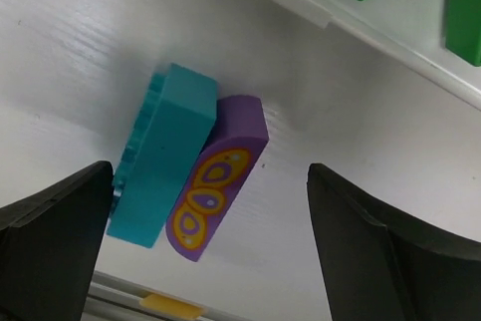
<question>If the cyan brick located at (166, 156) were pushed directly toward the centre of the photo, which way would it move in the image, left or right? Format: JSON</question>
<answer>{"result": "right"}</answer>
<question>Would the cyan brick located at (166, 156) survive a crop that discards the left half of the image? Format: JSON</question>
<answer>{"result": "no"}</answer>
